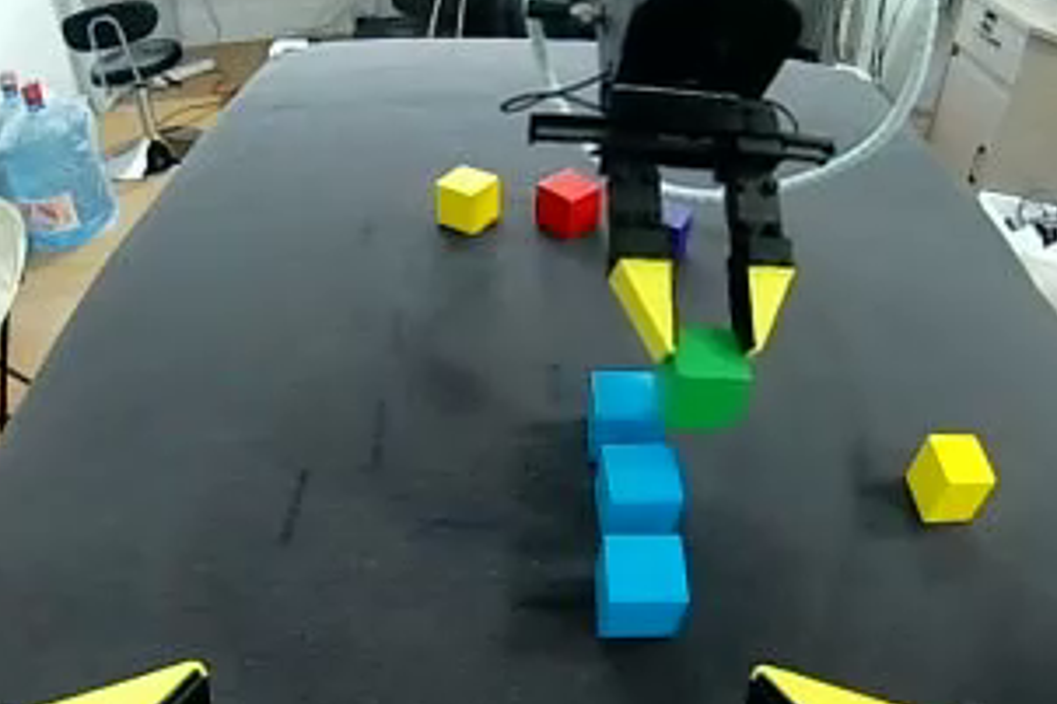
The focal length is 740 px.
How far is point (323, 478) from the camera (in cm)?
33.6
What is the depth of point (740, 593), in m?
0.289
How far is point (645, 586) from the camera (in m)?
0.261
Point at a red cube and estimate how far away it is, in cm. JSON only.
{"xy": [568, 201], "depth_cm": 44.7}
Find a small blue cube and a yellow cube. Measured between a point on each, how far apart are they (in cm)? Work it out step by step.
Small blue cube: pixel (638, 565), depth ≈ 26.7 cm
Yellow cube: pixel (950, 478), depth ≈ 28.6 cm
Offset in the image plane ≈ 15.8 cm
Depth offset = 28.6 - 26.7 = 1.9 cm
Distance = sqrt(offset in the image plane^2 + depth offset^2) = sqrt(15.8^2 + 1.9^2) = 15.9 cm
